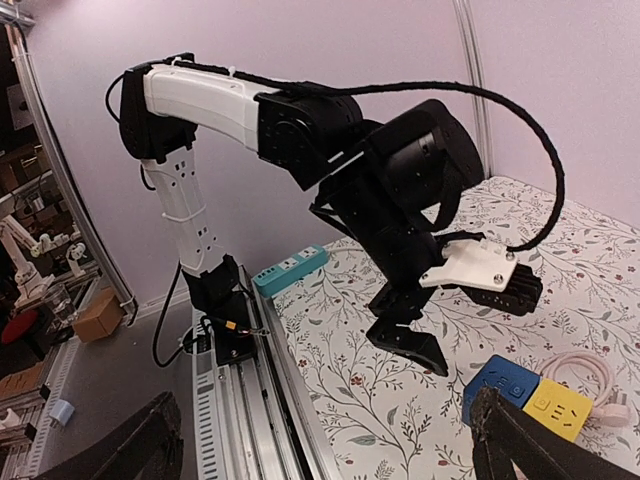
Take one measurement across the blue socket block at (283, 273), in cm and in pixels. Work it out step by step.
Real size ≈ 16.0 cm
Edges: (258, 289), (324, 249)
Size in the image = √((324 − 258)² + (289 − 249)²) = 77 px
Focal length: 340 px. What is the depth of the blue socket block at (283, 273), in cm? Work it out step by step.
Distance = focal length × real size / size in the image = 340 × 16.0 / 77 = 70.6 cm
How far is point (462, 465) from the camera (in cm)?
28.4
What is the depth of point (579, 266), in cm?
47.6
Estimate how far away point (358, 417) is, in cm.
38.0
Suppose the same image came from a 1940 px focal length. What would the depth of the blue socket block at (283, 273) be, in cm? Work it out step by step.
Distance = focal length × real size / size in the image = 1940 × 16.0 / 77 = 403.1 cm
